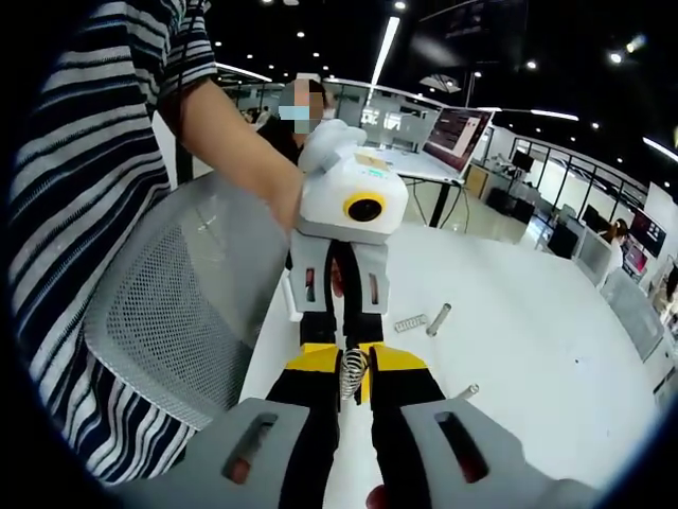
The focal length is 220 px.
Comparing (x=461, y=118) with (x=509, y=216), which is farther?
(x=509, y=216)

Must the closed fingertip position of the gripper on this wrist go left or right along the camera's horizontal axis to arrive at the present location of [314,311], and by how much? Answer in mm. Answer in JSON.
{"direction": "left", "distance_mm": 26}

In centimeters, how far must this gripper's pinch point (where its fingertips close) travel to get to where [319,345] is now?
2.4

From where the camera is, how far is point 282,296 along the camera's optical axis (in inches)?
12.35

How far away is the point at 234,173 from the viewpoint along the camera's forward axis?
20.9 centimetres

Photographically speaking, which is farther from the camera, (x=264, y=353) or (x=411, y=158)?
(x=411, y=158)

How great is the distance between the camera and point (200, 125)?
0.616ft

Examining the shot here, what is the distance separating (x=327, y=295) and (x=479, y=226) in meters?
3.441

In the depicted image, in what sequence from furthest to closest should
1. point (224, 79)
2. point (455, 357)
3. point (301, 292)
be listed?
point (224, 79) → point (455, 357) → point (301, 292)

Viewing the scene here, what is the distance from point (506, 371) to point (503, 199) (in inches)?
187.34

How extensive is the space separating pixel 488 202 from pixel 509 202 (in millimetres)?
461

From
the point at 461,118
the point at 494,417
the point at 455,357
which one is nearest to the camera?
the point at 494,417

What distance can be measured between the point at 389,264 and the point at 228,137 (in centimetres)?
34.5

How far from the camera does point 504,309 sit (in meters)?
0.356

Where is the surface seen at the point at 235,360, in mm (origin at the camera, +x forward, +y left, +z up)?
(225, 134, -130)

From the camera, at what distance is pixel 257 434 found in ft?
0.145

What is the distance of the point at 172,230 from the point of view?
0.190 metres

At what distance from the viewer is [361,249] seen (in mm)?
178

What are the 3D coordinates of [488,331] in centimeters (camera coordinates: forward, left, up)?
(30.3, -23.7, -13.2)

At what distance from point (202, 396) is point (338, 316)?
204 millimetres

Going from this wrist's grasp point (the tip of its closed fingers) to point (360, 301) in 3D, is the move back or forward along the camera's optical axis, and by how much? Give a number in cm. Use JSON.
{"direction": "forward", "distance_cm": 3.7}

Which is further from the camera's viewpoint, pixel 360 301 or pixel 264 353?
pixel 264 353

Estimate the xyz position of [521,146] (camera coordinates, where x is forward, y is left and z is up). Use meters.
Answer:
(3.778, -4.260, 2.555)

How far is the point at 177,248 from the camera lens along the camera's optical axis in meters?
0.196

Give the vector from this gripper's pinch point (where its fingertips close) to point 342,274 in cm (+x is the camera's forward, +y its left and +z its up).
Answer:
(6.4, 0.7, 4.3)

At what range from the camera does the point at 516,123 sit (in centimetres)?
361.7

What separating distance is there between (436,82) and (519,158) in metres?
2.407
